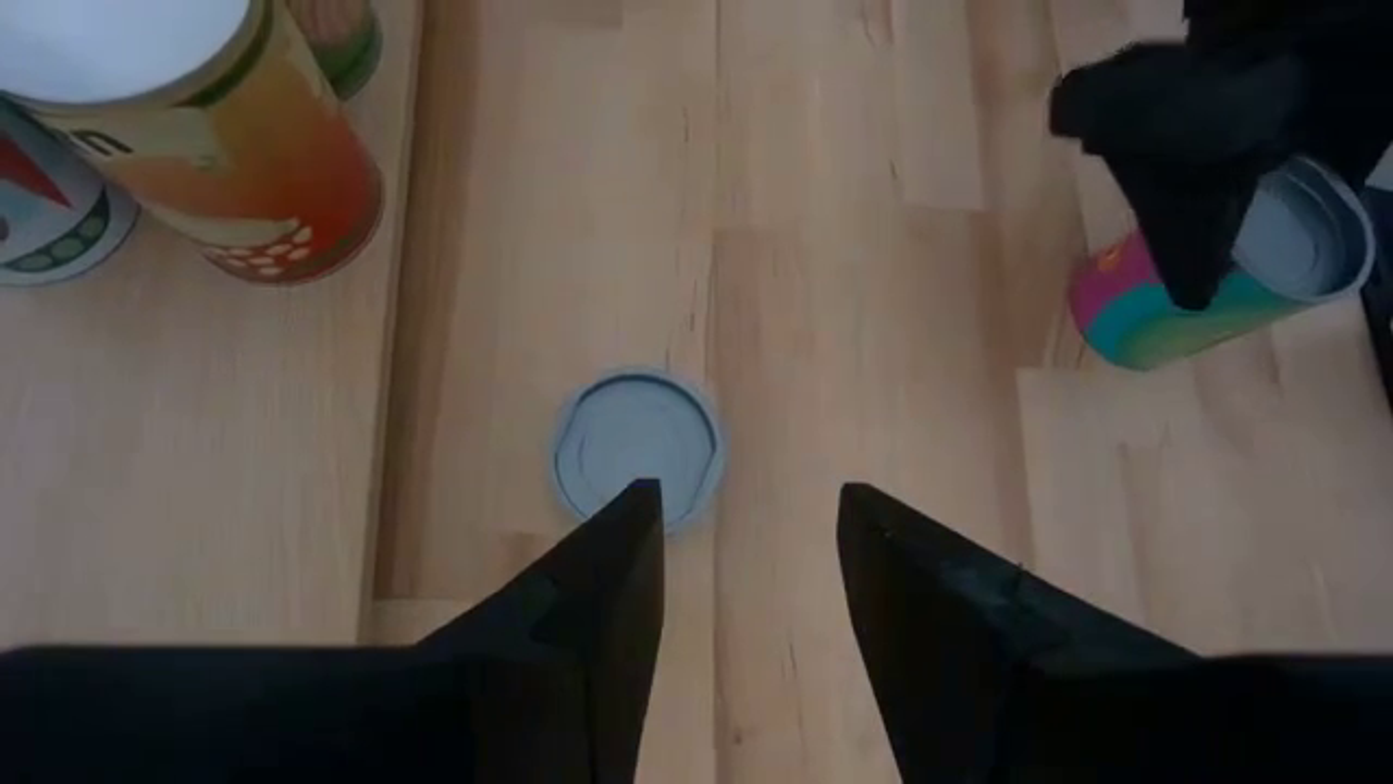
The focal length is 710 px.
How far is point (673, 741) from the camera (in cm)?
25.9
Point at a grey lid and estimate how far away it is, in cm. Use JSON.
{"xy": [636, 432], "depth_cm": 25.8}
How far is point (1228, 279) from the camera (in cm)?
25.7
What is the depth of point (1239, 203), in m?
0.22
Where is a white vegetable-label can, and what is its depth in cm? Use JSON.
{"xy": [70, 214], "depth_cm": 21.3}
